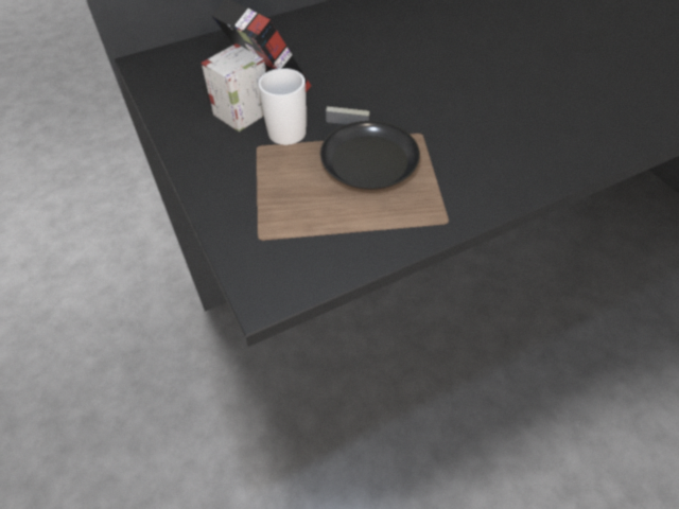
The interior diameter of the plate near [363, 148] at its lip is 16 cm.
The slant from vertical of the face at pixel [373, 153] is 90°.
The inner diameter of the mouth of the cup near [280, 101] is 7 cm.
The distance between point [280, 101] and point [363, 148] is 16 cm.
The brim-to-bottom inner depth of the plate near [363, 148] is 2 cm.
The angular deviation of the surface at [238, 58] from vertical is 90°.
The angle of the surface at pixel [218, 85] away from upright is 0°.
